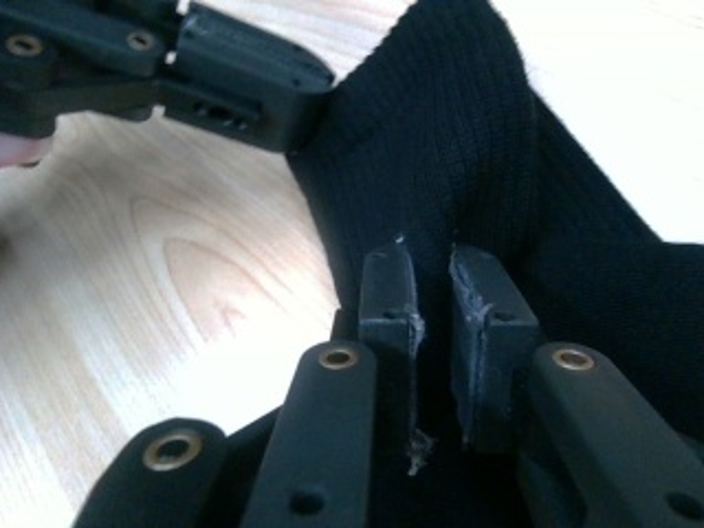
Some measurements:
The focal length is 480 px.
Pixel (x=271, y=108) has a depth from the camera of 124 mm.
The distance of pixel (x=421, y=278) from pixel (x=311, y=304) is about 50 mm.
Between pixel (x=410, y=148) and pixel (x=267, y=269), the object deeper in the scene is pixel (x=267, y=269).
